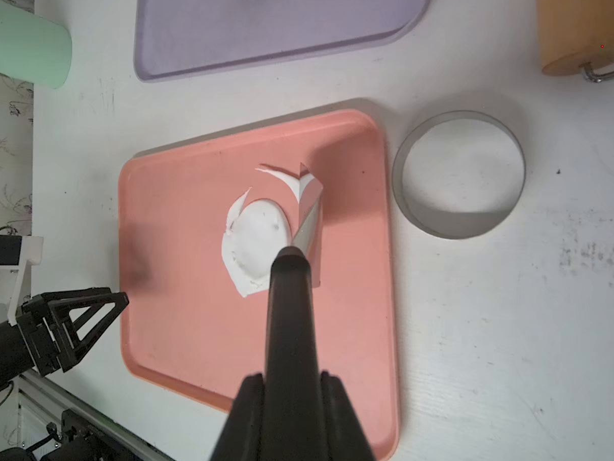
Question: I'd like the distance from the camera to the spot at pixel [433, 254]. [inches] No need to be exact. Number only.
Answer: 10

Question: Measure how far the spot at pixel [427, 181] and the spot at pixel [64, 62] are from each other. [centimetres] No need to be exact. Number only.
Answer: 63

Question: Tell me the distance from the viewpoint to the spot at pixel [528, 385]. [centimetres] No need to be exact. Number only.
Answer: 24

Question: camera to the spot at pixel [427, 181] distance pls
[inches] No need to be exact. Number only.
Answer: 10

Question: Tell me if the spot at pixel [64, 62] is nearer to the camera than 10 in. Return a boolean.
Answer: false

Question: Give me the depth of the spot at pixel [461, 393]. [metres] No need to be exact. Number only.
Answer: 0.26

